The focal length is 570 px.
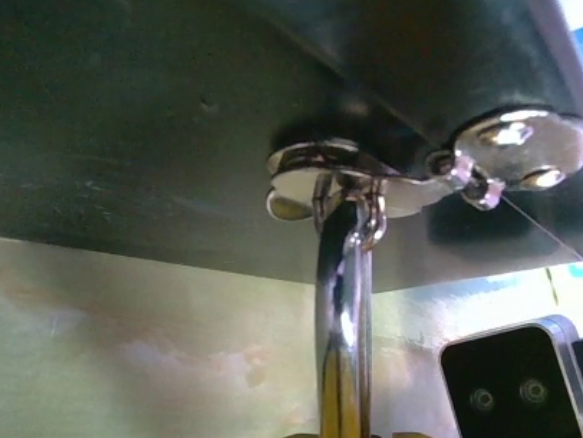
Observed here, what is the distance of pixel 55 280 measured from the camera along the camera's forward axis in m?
0.098

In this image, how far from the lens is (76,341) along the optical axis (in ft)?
0.324

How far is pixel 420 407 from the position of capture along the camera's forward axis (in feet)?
0.659

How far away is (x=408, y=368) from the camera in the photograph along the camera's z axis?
19.9 centimetres

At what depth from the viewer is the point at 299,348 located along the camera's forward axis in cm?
14.9

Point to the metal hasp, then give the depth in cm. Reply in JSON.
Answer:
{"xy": [319, 177], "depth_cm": 6.5}

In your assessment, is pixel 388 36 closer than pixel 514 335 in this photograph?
Yes

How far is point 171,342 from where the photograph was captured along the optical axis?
0.115 meters

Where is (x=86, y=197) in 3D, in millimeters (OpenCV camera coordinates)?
(-25, -3, 74)

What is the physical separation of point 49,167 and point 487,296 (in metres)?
0.267

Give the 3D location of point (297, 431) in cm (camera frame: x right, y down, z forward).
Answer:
(0.2, 5.4, 14.1)

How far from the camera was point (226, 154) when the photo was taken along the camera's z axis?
0.063 meters

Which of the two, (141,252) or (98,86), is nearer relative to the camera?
(98,86)

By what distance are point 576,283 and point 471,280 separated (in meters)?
0.199

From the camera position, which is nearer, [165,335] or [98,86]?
[98,86]

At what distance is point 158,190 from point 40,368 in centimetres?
4.2

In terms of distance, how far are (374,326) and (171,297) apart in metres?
0.086

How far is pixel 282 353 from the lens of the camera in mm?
143
